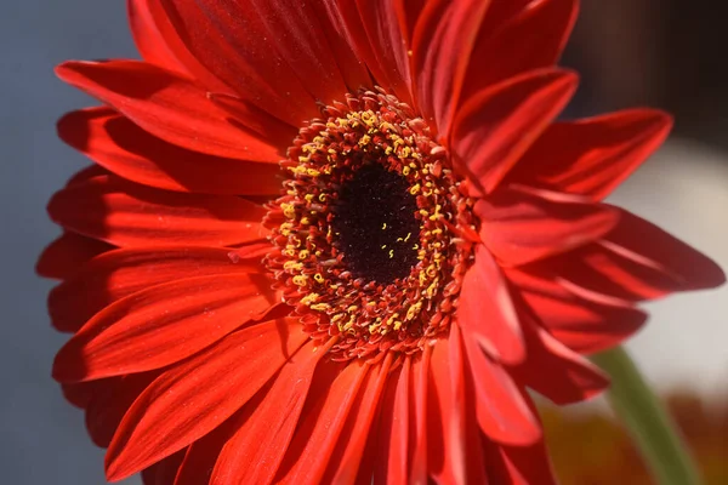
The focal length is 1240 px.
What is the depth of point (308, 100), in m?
0.152
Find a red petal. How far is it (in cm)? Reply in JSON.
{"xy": [168, 107], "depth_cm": 14.5}
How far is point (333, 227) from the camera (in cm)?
16.2
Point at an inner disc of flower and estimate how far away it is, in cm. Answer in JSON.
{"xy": [369, 229], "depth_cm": 15.7}
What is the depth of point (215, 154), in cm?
15.0
